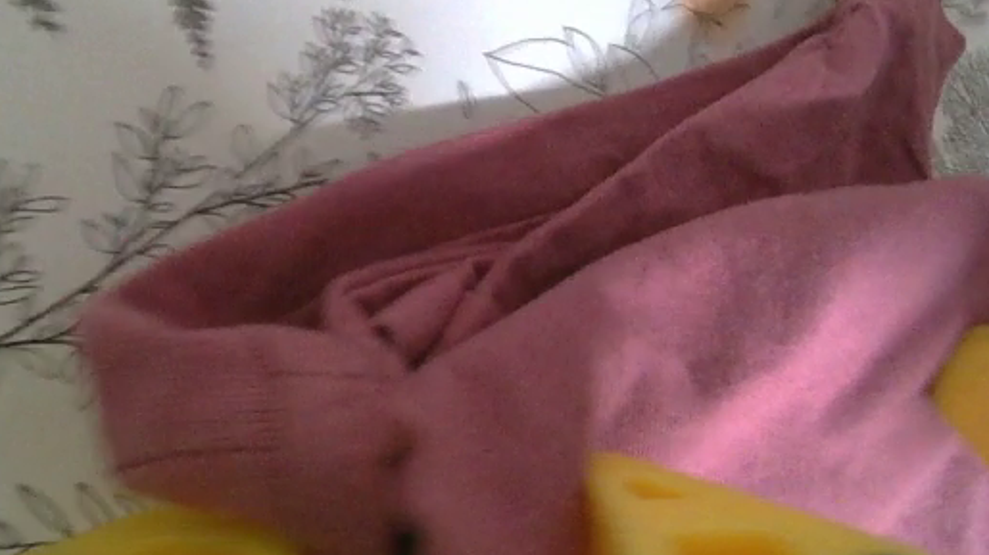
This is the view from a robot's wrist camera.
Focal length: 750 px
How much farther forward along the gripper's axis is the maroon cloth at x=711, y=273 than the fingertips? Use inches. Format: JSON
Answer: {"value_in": 0.8}
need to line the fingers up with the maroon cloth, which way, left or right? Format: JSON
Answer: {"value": "right"}
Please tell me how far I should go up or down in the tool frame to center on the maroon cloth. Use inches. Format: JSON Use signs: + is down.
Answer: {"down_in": -0.8}
